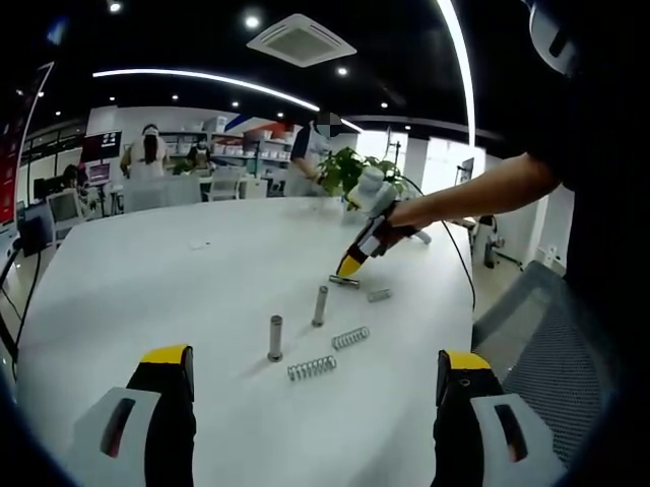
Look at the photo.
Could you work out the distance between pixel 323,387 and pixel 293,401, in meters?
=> 0.036 meters
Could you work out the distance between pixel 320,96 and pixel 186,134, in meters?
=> 3.249 meters
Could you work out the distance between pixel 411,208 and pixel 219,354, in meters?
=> 0.344 meters
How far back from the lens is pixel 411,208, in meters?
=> 0.326 meters
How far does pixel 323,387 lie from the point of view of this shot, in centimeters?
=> 18.6 centimeters
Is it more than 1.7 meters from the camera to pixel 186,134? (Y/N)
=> Y
